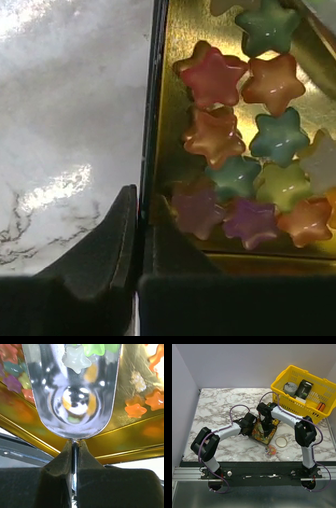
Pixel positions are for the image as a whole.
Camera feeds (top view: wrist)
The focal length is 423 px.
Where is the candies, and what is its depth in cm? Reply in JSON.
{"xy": [252, 82], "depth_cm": 14.1}
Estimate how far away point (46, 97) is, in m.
0.156
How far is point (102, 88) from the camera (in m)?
0.156
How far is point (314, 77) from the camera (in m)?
0.146
